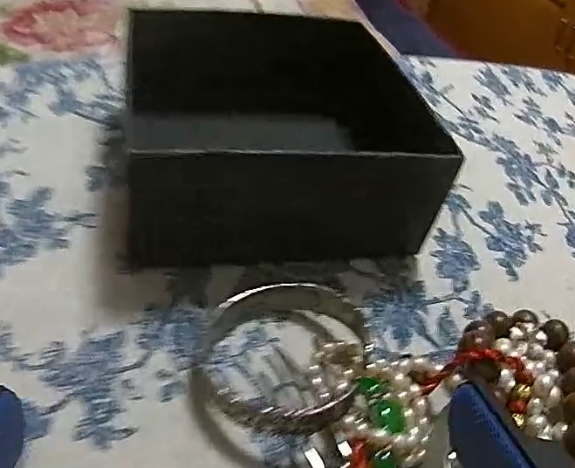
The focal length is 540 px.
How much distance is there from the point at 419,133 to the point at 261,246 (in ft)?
0.285

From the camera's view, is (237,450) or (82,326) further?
(82,326)

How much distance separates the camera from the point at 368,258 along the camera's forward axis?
234 mm

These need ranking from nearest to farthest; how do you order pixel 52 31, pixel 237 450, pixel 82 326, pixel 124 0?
pixel 237 450
pixel 82 326
pixel 52 31
pixel 124 0

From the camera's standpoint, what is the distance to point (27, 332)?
175 mm

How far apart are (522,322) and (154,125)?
0.665ft

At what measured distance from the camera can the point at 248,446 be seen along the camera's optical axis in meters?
0.163

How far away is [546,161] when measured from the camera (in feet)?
1.087

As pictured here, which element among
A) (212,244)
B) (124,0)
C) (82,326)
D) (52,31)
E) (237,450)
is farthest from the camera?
(124,0)

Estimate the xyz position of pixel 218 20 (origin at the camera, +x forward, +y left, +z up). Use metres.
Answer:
(0.262, 0.034, 0.111)

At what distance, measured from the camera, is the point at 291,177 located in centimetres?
18.7

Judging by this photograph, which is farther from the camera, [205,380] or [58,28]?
[58,28]

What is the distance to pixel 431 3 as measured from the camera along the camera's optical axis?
6.146ft

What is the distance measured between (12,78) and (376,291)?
0.246 m

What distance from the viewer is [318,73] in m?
0.293

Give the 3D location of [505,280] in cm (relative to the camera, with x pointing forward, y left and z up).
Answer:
(24.1, -10.4, -2.2)

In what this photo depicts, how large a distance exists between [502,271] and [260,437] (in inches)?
5.70

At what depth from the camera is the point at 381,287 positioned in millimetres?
223

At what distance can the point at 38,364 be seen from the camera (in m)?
0.167

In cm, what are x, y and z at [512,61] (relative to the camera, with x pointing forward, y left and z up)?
(157.0, -73.7, 55.2)

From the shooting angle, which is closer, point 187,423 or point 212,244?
point 187,423

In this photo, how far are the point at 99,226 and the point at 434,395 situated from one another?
0.150 metres

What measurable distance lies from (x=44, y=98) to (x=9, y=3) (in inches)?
39.16
